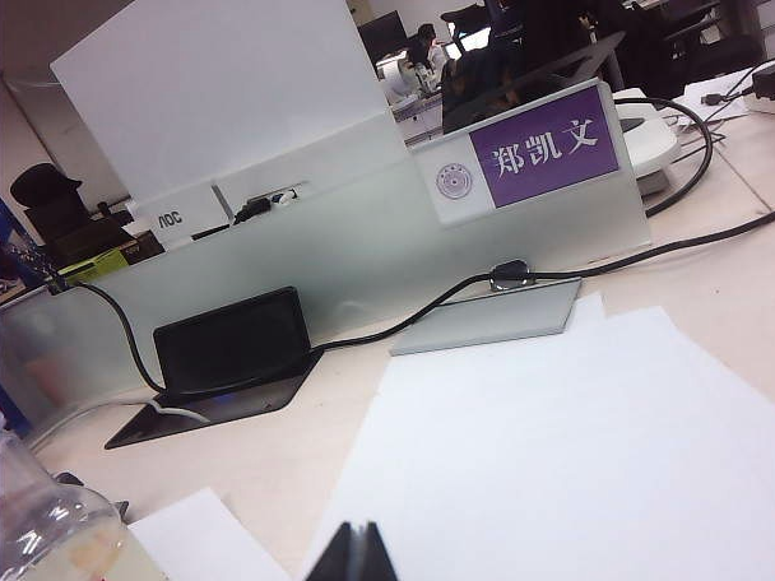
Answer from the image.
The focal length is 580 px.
To aim the arm at the bottle, jog it 0.139 m to the left and 0.140 m down.
The bottle is at a depth of 0.247 m.
